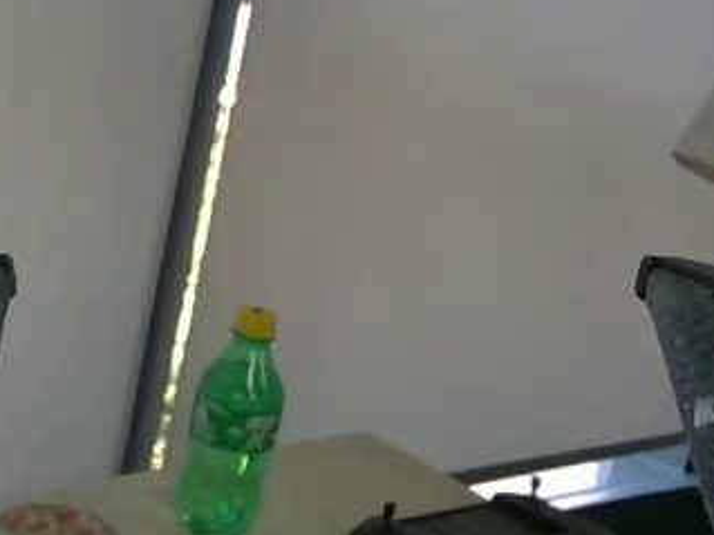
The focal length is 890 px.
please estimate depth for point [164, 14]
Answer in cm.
85

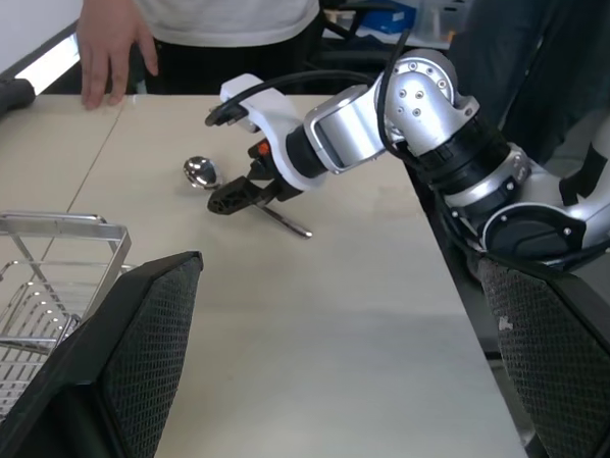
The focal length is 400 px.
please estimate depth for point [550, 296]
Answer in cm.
7

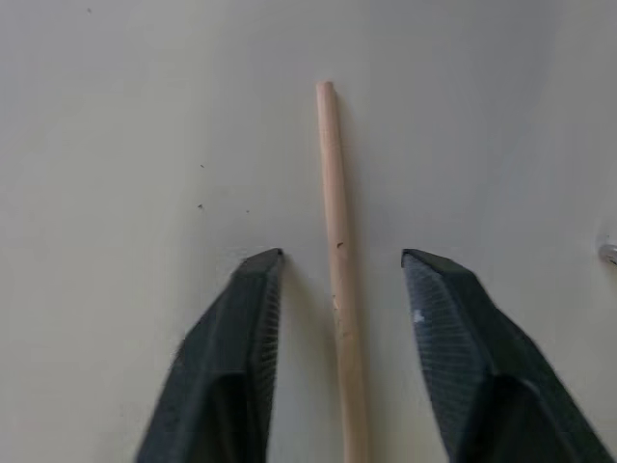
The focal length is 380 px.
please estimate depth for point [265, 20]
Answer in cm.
11

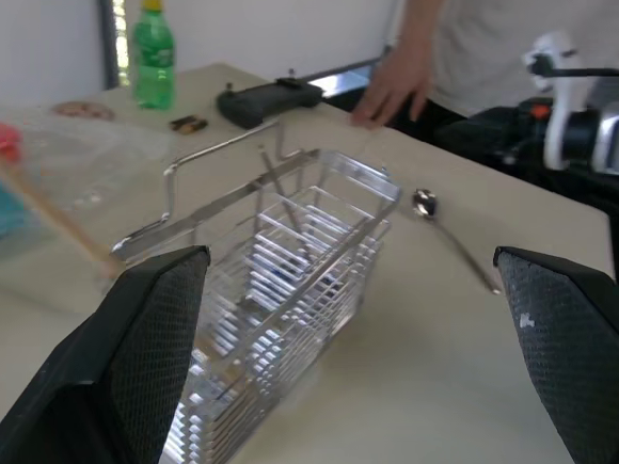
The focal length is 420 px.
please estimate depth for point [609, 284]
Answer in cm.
7

